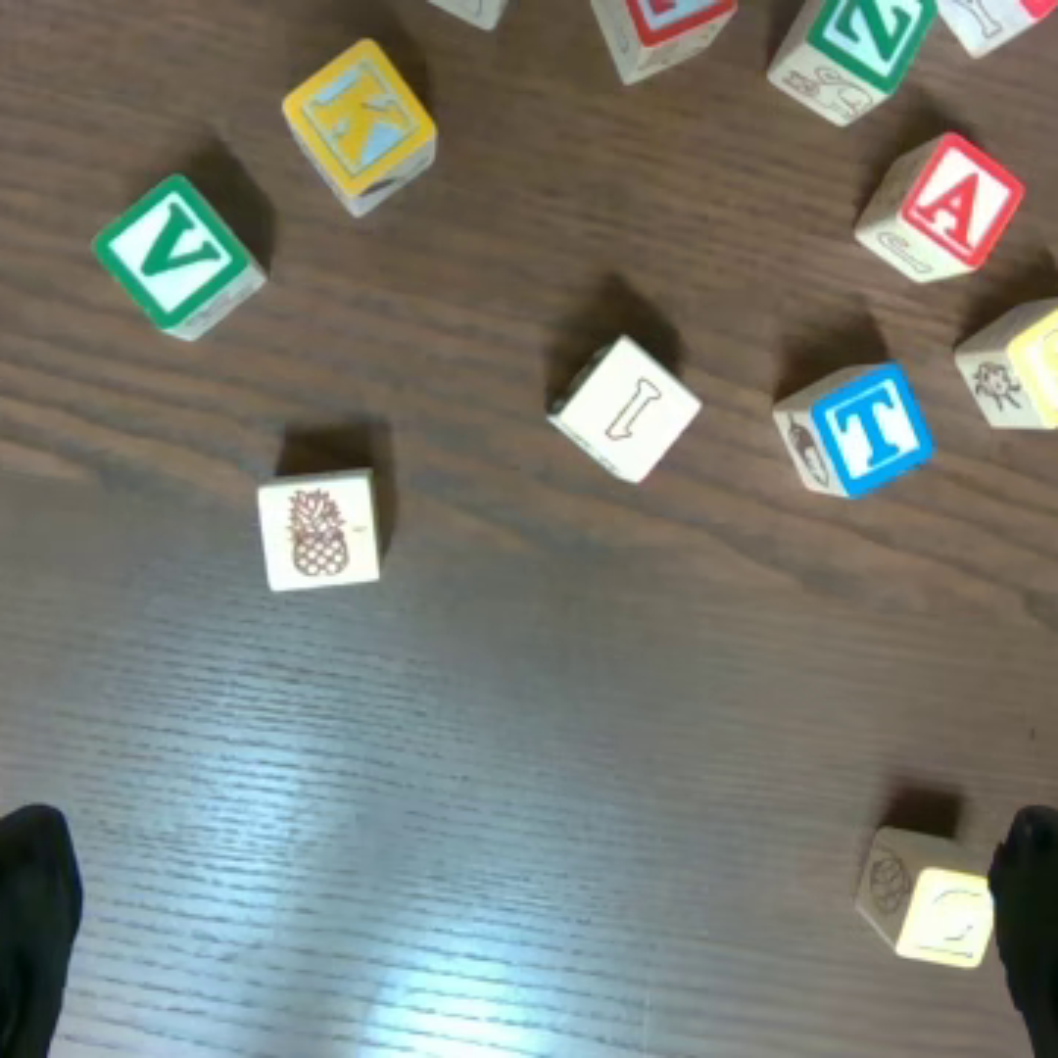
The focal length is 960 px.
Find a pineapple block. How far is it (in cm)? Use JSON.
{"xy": [315, 530], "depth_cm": 26.1}
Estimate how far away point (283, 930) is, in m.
0.305
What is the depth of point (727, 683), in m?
0.312
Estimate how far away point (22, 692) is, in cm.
28.6
